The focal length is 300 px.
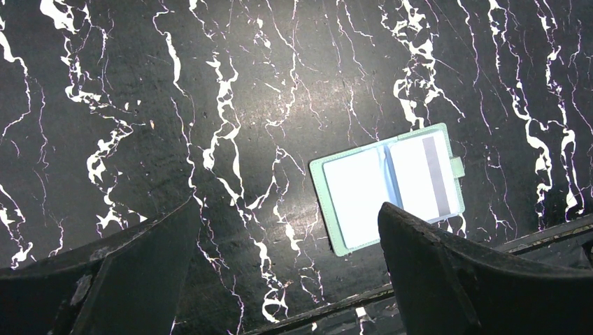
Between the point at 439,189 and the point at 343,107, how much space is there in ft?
0.45

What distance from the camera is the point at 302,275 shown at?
0.32m

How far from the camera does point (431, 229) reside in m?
0.10

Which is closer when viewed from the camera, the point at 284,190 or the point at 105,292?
the point at 105,292

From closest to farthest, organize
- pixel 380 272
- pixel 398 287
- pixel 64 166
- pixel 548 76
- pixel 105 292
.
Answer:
pixel 105 292
pixel 398 287
pixel 64 166
pixel 380 272
pixel 548 76

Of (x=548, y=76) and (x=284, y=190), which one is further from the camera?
(x=548, y=76)

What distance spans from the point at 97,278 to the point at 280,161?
245mm

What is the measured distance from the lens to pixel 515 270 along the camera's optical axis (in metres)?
0.07

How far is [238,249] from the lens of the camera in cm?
30.9

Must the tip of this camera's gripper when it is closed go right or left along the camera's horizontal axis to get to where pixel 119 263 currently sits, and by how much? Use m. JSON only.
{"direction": "left", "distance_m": 0.044}

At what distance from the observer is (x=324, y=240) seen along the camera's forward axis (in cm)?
32.1

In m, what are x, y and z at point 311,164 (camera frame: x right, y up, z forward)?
(0.021, 0.006, 0.315)

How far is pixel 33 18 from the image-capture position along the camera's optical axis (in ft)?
0.90

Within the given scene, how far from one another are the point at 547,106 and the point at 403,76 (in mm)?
186

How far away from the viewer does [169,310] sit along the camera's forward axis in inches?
4.54

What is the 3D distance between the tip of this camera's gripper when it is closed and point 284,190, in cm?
16.4

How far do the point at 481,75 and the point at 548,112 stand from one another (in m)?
0.10

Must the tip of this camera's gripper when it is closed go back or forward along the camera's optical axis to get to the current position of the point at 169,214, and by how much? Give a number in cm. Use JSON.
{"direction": "back", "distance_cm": 3.0}

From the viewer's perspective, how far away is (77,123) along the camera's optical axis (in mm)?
284

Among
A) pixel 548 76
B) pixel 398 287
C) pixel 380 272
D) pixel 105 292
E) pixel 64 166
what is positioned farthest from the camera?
pixel 548 76

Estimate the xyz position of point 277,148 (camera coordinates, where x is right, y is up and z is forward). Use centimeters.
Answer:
(-1.4, 2.3, 31.1)

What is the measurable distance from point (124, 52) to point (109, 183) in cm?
12.7

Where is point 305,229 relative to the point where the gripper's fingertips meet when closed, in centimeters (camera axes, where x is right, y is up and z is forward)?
(1.8, -4.5, 16.9)

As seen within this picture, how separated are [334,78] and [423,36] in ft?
0.37

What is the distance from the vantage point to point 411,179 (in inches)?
12.52

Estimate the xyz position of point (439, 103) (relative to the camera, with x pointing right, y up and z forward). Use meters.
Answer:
(0.165, 0.075, 0.334)

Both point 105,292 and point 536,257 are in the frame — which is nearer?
point 105,292
